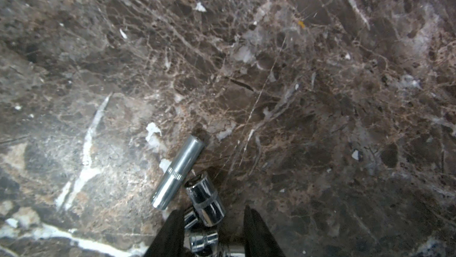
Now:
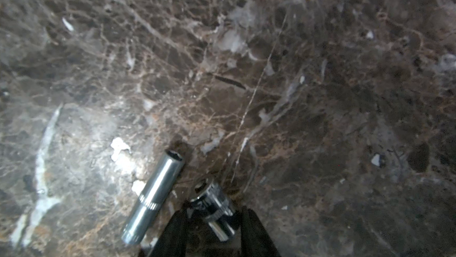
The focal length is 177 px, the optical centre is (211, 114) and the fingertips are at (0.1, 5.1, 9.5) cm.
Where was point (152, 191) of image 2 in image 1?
[179, 164]
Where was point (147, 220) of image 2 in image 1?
[173, 189]
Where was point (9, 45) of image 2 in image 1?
[77, 45]
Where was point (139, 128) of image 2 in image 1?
[169, 116]
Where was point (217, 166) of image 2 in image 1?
[229, 151]
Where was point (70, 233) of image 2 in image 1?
[105, 200]
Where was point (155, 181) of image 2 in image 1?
[181, 156]
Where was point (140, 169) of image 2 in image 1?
[167, 150]
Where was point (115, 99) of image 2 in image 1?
[153, 92]
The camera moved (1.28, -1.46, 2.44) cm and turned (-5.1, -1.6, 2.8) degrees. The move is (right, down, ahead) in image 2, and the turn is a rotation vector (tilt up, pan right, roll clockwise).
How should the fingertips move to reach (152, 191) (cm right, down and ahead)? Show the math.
Match in image 1: (179, 164)
Lens distortion: small
Without the rotation = (179, 164) rotated by (5.1, 1.6, -2.8) degrees = (187, 149)
Shift in y = 149 - 191 = -42 px
Pixels from centre = 149 - 114 = 35 px
Depth = (focal length * move down - pixels from centre * move ahead) / shift = (177 * (-1.46) - 35 * 2.44) / (-42) = (-258.42 - 85.4) / (-42) = -343.82 / (-42) = 8.2 cm
Right of the camera: about -2.7 cm
Down from the camera: about 3.3 cm
Offset = (right, down, depth) - fingertips = (-2.7, 3.3, 8.2) - (0.1, 5.1, 9.5) = (-2.8, -1.8, -1.3) cm
Would the fingertips close on that exact spot? no
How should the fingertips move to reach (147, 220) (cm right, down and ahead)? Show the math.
Match in image 1: (173, 189)
Lens distortion: small
Without the rotation = (173, 189) rotated by (5.1, 1.6, -2.8) degrees = (182, 172)
Shift in y = 172 - 220 = -48 px
Pixels from centre = 172 - 114 = 58 px
Depth = (focal length * move down - pixels from centre * move ahead) / shift = (177 * (-1.46) - 58 * 2.44) / (-48) = (-258.42 - 141.52) / (-48) = -399.94 / (-48) = 8.3 cm
Right of the camera: about -3.0 cm
Down from the camera: about 4.7 cm
Offset = (right, down, depth) - fingertips = (-3.0, 4.7, 8.3) - (0.1, 5.1, 9.5) = (-3.1, -0.4, -1.2) cm
Would the fingertips close on that exact spot? maybe
